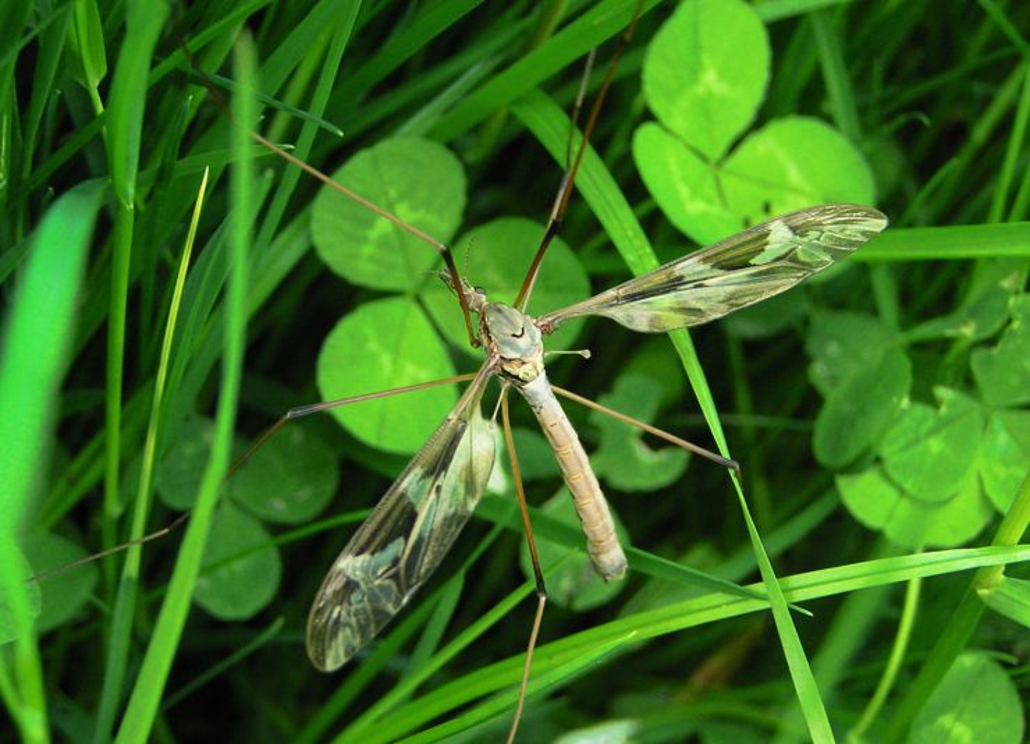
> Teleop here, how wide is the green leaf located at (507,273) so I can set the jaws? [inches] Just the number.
0.5
